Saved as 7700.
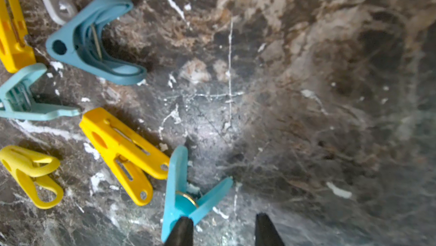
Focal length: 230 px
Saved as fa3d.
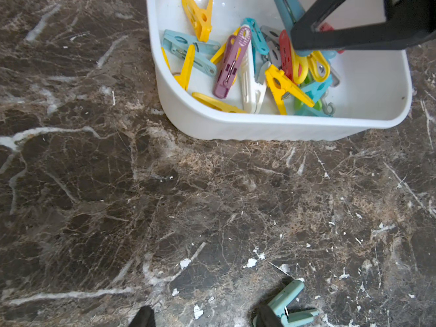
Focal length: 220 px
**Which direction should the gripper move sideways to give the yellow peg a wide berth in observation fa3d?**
left

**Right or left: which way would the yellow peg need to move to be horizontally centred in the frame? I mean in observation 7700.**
right

